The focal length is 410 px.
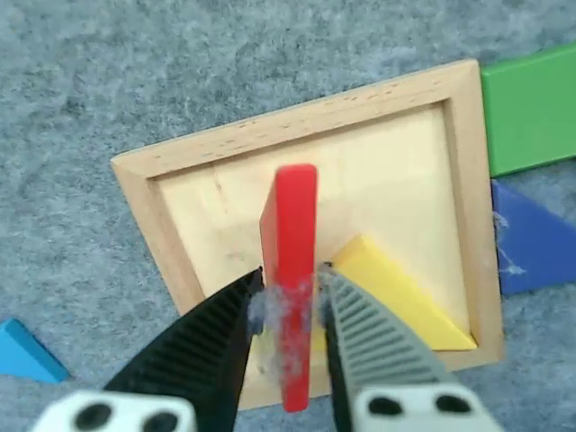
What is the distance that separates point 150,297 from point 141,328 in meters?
0.017

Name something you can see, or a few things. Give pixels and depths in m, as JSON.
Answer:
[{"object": "square wooden tray", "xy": [139, 176], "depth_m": 0.142}, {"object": "yellow triangle", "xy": [396, 292], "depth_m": 0.156}, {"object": "blue triangle", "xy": [530, 238], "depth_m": 0.147}]

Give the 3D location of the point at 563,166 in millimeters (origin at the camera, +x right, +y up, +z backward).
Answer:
(97, 17, -143)

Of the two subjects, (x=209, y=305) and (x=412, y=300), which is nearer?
(x=209, y=305)

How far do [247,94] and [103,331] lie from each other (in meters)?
0.119

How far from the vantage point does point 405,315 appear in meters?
0.159

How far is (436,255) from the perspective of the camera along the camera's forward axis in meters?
0.157

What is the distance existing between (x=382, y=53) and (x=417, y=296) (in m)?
0.089

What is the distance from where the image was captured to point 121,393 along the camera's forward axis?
0.077 metres

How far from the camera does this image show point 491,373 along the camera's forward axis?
0.179m

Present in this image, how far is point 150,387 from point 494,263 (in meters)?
0.129

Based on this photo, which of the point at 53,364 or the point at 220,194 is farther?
the point at 53,364

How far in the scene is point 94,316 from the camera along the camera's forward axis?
0.173 metres

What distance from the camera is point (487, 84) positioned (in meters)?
0.127

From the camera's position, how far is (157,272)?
0.164 m

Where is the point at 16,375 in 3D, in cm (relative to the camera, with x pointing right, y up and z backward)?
(-12.5, -7.4, -18.7)

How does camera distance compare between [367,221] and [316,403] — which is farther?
[316,403]

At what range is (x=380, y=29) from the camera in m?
0.128
